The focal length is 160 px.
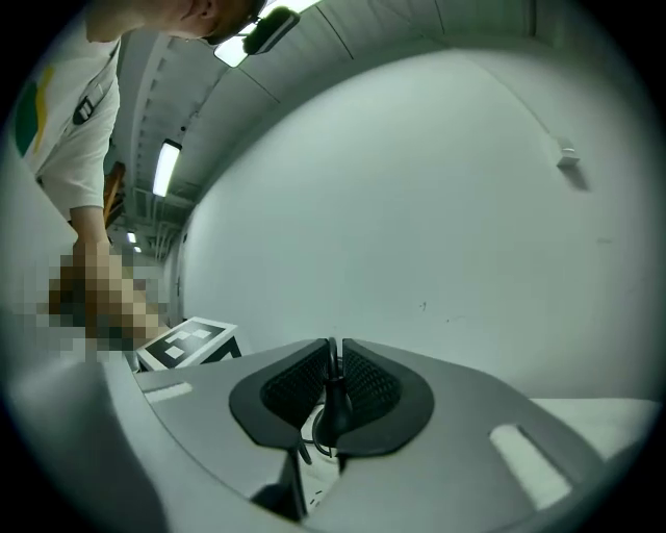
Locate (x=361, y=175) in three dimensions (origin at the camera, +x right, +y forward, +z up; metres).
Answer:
(0.083, 0.461, 0.282)

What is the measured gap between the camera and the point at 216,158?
143.5 cm

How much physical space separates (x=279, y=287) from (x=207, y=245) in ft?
3.382

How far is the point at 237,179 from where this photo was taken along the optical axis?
0.958m

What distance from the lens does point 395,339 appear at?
35.6 centimetres

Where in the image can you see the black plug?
[333,401]

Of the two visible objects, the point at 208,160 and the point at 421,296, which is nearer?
the point at 421,296

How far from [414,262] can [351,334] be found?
25.8 cm

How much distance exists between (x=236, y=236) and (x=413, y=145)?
0.937m

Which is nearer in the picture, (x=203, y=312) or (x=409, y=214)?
(x=409, y=214)

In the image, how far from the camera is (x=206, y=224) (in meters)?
1.193

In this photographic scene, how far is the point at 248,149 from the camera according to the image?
3.313 ft

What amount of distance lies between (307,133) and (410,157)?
0.554 meters

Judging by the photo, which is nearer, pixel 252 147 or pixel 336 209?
pixel 336 209

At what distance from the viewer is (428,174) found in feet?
1.177

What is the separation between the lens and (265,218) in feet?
2.243

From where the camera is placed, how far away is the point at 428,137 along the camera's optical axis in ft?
1.187

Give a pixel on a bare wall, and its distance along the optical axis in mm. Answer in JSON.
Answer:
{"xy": [437, 187], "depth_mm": 345}

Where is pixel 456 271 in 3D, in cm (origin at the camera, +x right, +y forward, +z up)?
(27.7, 30.8, -1.9)
